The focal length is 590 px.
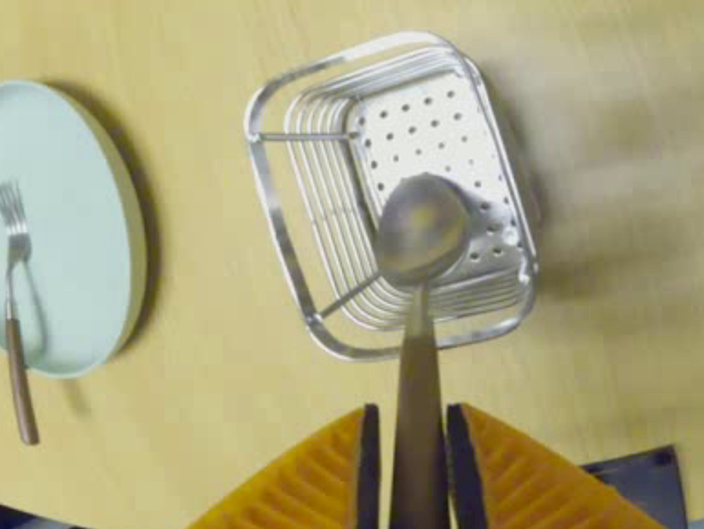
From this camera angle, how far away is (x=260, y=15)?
0.921 ft

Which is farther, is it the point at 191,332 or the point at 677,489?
the point at 191,332

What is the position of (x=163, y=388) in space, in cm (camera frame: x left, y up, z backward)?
(12.0, -9.4, -35.6)

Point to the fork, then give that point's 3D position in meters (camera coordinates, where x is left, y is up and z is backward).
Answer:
(15, 304), at (0.245, -0.046, -0.380)

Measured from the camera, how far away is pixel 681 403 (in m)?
0.247

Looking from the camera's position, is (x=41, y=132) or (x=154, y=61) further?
(x=41, y=132)

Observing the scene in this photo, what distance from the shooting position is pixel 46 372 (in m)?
0.352

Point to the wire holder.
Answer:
(392, 194)

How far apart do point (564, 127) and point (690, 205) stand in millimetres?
71

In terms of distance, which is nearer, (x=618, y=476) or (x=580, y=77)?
(x=580, y=77)

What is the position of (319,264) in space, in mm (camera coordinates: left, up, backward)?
(17, 0, -301)

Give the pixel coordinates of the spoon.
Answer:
[417,273]

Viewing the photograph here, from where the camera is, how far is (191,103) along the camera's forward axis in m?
0.305

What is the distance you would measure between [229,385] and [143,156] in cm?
15.9

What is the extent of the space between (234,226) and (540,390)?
0.182m

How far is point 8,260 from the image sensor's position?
37.0 cm

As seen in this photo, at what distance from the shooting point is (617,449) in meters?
0.263

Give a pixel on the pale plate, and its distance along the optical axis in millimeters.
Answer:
(74,169), 334 millimeters

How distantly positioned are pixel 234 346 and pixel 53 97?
0.197 m

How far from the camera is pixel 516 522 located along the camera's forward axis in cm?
9.3

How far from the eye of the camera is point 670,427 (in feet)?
0.825
